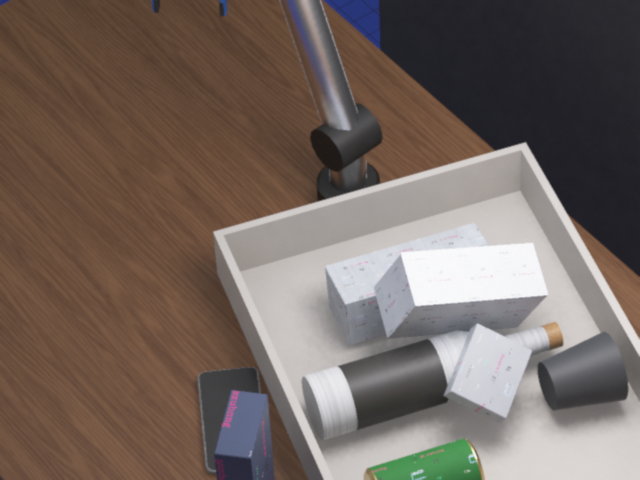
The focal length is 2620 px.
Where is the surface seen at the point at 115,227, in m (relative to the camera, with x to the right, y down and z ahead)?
(-0.251, -0.015, 3.217)

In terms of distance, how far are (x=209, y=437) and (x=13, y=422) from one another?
0.23m

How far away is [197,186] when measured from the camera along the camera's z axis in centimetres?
325.8

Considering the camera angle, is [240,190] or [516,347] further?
[240,190]

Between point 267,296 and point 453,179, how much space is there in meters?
0.27

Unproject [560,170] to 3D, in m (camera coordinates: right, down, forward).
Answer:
(0.349, -0.101, 3.804)

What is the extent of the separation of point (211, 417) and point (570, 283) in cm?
46.6

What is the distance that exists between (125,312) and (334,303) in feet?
0.83

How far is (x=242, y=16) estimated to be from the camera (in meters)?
3.46

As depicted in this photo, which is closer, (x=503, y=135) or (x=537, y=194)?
(x=537, y=194)

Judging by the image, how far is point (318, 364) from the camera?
10.021ft

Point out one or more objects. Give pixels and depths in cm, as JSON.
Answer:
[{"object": "bottle", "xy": [397, 381], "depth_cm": 294.4}, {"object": "cup", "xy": [584, 374], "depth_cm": 294.1}]

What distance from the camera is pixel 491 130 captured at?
154.36 inches

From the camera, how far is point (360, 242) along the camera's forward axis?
10.435 ft

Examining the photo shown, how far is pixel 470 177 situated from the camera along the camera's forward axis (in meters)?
3.18

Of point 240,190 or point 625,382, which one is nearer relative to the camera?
point 625,382

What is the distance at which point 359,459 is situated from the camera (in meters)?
2.96

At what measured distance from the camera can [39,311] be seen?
313.0 centimetres
